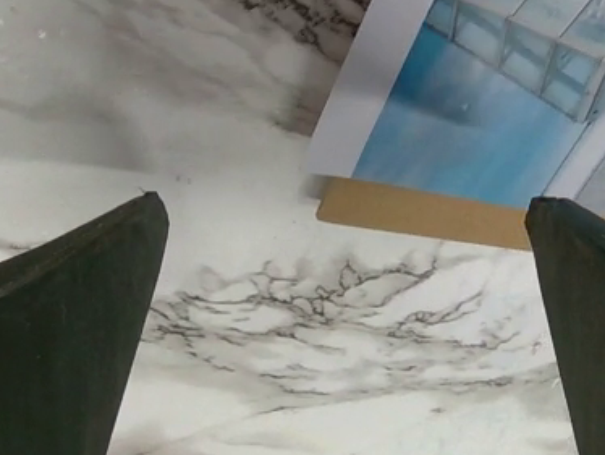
Report fingertip-to-brown backing board located at (351, 203) range.
It measures 2.4 cm.
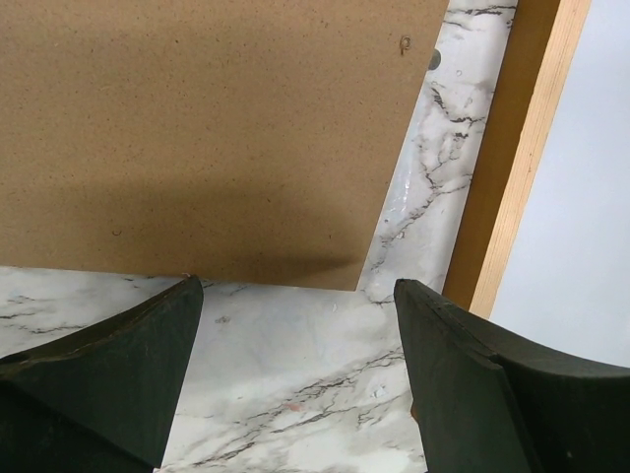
Report fingertip-to-brown backing board located at (547, 27) range.
It measures 13.5 cm.
